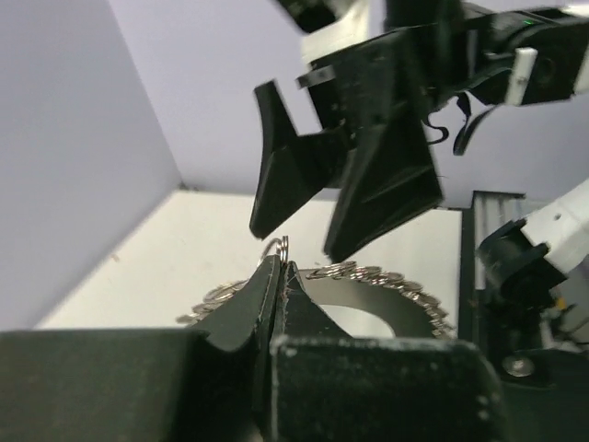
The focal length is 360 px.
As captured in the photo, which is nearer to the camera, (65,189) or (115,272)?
(65,189)

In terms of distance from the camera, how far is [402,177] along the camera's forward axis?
0.687ft

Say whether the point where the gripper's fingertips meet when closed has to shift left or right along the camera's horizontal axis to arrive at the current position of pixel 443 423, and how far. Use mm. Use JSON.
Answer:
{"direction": "right", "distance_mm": 17}

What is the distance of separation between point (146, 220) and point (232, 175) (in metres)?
0.238

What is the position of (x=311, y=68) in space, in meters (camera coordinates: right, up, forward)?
(0.013, 0.110, 0.253)

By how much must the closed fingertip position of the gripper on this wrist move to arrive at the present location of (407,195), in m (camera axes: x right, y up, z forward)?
(0.073, 0.034, 0.064)

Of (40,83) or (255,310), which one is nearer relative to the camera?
(255,310)

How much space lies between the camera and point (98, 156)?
0.752m

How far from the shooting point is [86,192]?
2.420 ft

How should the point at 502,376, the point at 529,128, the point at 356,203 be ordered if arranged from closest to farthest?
the point at 356,203
the point at 502,376
the point at 529,128

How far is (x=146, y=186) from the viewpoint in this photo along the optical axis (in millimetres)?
891

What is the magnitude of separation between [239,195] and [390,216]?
27.97 inches

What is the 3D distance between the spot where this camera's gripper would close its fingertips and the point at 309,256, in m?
0.538

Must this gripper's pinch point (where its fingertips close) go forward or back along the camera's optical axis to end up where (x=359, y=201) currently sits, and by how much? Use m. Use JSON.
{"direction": "forward", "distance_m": 0.055}

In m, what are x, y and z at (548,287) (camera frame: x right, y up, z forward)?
(0.297, -0.073, 0.415)

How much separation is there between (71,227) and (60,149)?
152 millimetres

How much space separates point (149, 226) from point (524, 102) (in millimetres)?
787

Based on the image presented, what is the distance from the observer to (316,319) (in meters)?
0.086

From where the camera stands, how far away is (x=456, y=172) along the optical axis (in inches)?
28.58

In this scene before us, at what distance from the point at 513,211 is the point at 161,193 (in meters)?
0.807

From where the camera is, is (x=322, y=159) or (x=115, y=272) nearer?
(x=322, y=159)

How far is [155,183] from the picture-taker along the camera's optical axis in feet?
3.024

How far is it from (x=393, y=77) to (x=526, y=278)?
339 millimetres

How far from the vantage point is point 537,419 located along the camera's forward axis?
41.0 centimetres

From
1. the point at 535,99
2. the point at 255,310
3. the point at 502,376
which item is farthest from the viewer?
the point at 502,376

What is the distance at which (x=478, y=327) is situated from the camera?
512 millimetres

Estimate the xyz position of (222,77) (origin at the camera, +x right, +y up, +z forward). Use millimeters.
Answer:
(-150, 314, 770)
